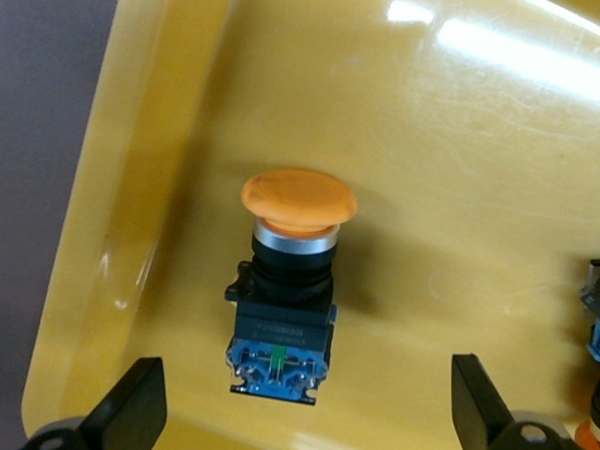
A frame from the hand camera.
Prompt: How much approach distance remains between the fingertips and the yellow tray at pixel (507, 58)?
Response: 1.8 cm ahead.

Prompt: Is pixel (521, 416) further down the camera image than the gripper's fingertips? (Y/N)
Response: Y.

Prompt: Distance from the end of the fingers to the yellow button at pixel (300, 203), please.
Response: approx 5.5 cm

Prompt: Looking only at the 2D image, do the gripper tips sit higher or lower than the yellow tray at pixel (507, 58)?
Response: In the 2D image, the gripper tips appear lower than the yellow tray at pixel (507, 58).

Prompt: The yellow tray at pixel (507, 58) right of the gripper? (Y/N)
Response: Y

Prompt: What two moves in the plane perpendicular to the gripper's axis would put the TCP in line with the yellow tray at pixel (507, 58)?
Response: Move 6.9 cm right and 10.3 cm up.

